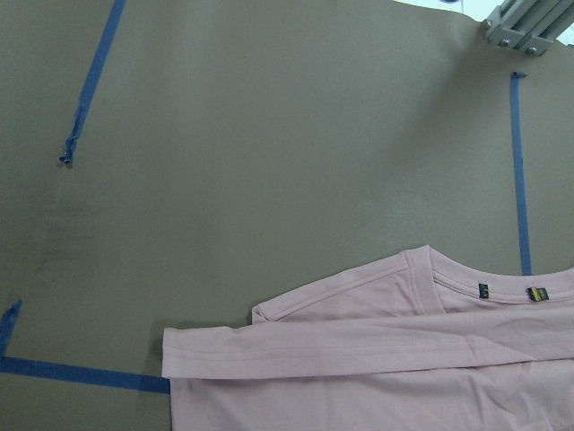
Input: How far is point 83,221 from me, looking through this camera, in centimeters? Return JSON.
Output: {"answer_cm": 31.4}
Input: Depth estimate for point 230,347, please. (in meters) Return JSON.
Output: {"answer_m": 0.304}
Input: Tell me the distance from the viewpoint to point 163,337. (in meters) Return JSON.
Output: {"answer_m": 0.299}
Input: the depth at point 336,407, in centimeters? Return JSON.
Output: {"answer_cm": 30.3}
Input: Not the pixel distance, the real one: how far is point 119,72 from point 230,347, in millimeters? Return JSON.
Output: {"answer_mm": 248}
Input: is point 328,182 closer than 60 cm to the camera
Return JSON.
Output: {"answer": true}
